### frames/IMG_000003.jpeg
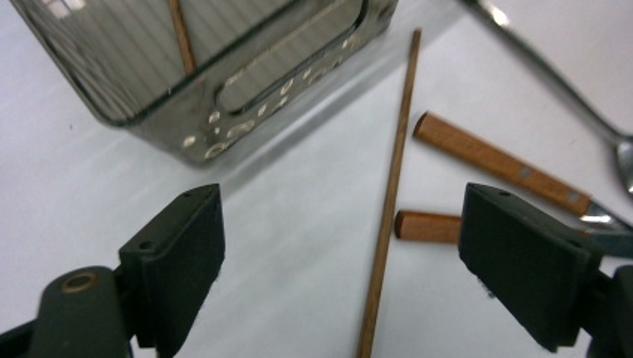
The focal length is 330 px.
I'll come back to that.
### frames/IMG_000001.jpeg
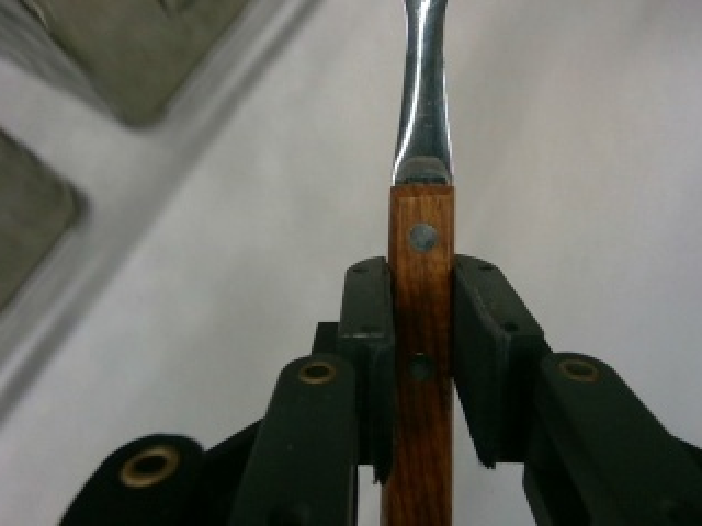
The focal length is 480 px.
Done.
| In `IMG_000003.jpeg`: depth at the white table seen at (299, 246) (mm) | 177 |
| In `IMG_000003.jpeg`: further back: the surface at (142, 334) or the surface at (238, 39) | surface at (238, 39) |
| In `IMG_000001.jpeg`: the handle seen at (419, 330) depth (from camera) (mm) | 92 |
